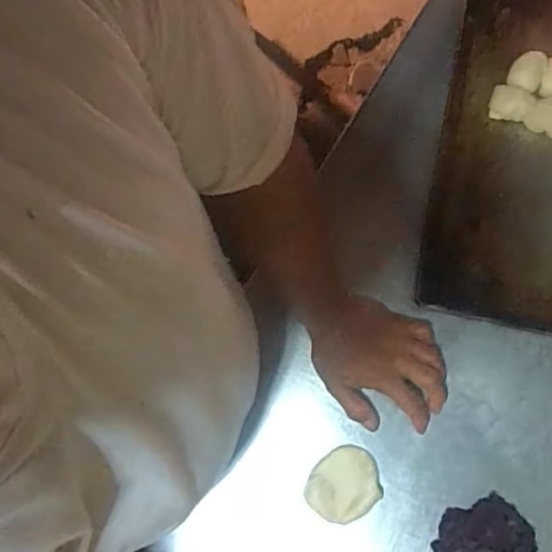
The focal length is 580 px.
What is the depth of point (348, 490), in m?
0.583
